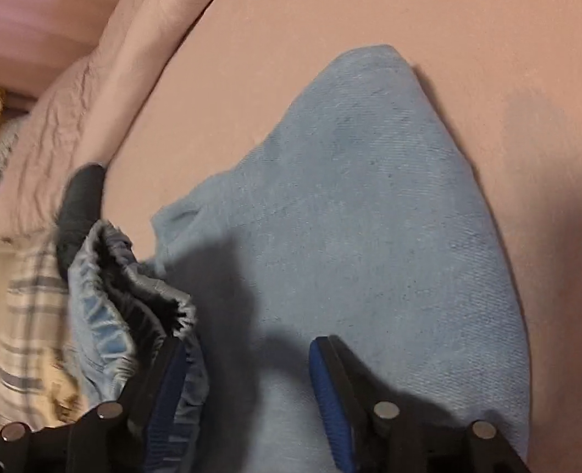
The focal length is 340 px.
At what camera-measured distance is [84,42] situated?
1.002 m

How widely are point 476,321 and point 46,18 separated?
1.547m

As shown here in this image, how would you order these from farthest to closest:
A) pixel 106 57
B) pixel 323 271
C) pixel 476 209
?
pixel 106 57
pixel 323 271
pixel 476 209

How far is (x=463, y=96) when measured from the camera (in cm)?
10.4

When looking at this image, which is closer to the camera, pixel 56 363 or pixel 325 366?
pixel 325 366

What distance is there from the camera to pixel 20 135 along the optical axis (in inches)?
35.38

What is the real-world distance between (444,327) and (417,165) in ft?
0.174

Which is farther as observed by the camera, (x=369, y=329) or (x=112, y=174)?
(x=112, y=174)

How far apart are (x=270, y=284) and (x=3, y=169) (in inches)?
56.21

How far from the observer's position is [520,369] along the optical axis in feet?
0.238

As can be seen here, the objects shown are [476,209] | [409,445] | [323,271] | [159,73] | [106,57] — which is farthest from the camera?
[106,57]

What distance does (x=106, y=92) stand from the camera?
52.4cm

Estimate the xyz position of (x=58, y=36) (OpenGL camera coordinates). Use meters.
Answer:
(-0.914, 0.860, -0.934)

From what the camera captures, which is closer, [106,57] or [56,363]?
[56,363]

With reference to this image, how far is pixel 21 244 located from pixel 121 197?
2.177 feet

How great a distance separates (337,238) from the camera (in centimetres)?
12.7

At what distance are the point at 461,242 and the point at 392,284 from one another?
28mm

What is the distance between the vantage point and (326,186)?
13.3 centimetres

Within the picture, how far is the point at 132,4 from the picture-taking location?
0.714 meters

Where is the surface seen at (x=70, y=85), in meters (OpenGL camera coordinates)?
(-0.780, 0.575, -0.925)

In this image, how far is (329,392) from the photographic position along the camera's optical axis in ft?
0.299

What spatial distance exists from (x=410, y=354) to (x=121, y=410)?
0.086m

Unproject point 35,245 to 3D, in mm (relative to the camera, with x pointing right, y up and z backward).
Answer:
(-729, -13, -753)
